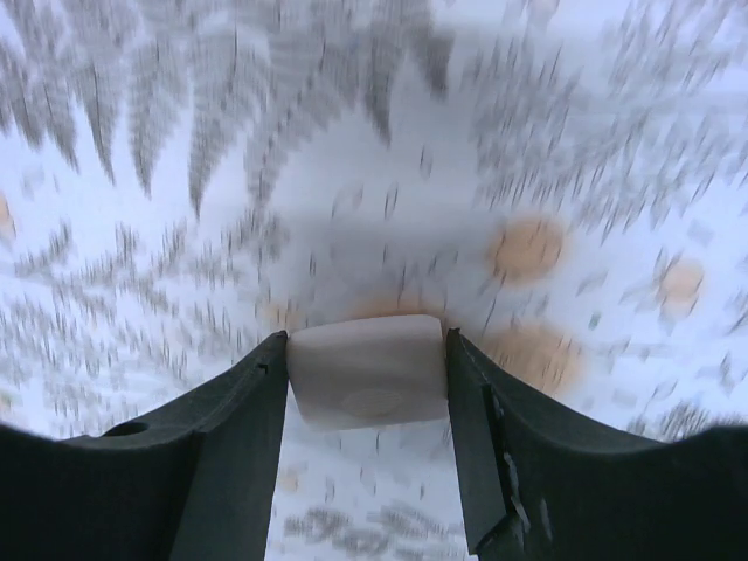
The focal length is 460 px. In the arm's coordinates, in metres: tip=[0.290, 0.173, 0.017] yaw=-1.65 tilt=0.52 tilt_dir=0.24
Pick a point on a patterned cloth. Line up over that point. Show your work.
Patterned cloth: at (231, 172)
Where the gripper would land: (370, 344)
Gap right in the image: about -0.044 m
Gap up in the image: about 0.054 m
Image right, in the arm's axes = (cos(yaw), sin(yaw)) = (cos(-1.65), sin(-1.65)) = (-0.079, -0.997)
Image up, in the arm's axes = (-sin(yaw), cos(yaw)) = (0.997, -0.079)
Move = gap right * image right + gap up * image up = -0.044 * (-0.079, -0.997) + 0.054 * (0.997, -0.079) = (0.057, 0.040) m
New position = tip + move = (0.290, 0.173) + (0.057, 0.040) = (0.347, 0.213) m
Length of the move = sqrt(0.057^2 + 0.040^2) = 0.070 m
Lined up to begin with (within 0.02 m)? 0.070 >= 0.02, so no
